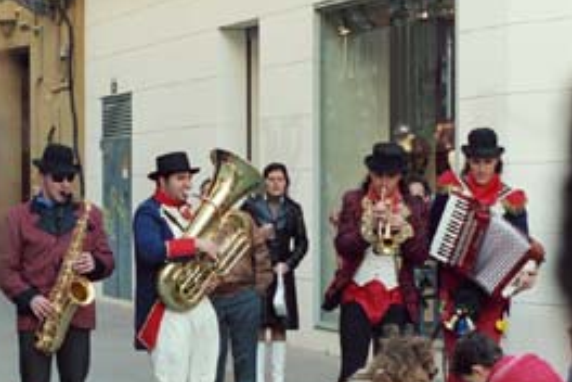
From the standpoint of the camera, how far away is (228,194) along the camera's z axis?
36.5 feet

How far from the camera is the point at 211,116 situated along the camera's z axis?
2038cm

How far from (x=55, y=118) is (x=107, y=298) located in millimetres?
2794

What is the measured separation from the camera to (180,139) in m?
21.3

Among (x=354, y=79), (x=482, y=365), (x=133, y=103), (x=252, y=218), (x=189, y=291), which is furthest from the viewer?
(x=133, y=103)

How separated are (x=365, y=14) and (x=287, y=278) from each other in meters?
3.55

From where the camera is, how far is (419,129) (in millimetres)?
16222

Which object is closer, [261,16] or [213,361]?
[213,361]

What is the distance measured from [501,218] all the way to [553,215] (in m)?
9.64

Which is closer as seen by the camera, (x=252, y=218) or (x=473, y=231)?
(x=473, y=231)

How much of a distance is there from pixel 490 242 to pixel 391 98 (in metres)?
6.27

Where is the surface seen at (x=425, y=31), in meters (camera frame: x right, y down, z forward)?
(1.13, -1.29, 15.93)

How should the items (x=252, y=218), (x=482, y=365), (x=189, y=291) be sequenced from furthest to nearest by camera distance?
(x=252, y=218) → (x=189, y=291) → (x=482, y=365)

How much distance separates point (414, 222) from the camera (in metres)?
11.4

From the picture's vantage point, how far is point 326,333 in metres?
17.6

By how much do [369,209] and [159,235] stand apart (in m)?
1.29

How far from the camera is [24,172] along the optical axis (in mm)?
27816

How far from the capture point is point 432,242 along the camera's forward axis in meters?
10.8

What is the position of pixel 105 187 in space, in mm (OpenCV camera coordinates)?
(-2240, -41, 24068)

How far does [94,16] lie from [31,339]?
14400 mm

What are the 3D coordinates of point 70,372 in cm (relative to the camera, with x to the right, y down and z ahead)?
(-117, 98, 1050)

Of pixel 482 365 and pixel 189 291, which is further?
pixel 189 291

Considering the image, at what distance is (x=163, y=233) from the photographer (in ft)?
35.7
